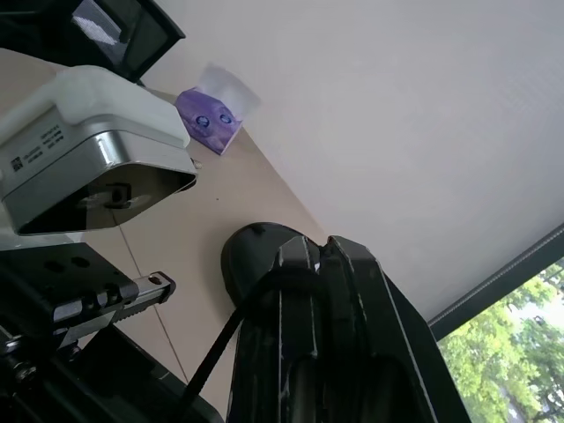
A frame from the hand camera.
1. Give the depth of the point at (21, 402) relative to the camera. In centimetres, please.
Roughly 10.0 cm
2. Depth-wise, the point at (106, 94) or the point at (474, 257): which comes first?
The point at (106, 94)
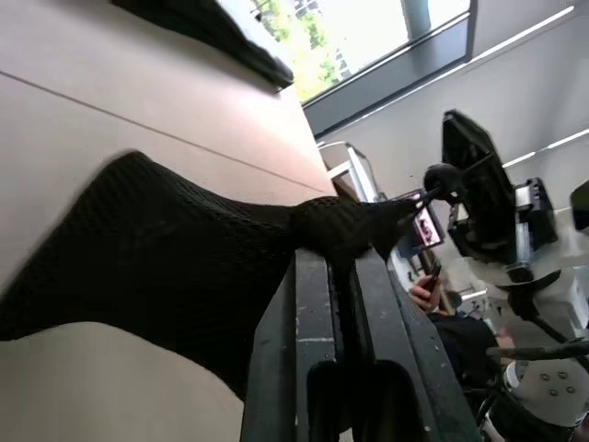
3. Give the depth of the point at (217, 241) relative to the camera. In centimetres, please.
Roughly 11.0 cm
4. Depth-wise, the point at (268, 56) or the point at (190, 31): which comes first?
The point at (190, 31)
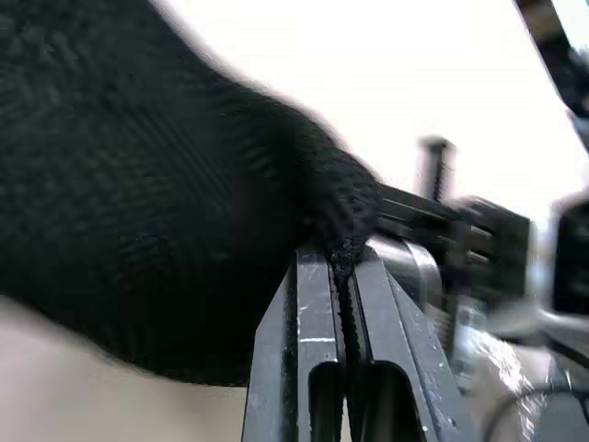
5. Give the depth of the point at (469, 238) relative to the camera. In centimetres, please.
Roughly 13.2 cm
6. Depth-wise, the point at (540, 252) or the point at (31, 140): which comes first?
The point at (31, 140)
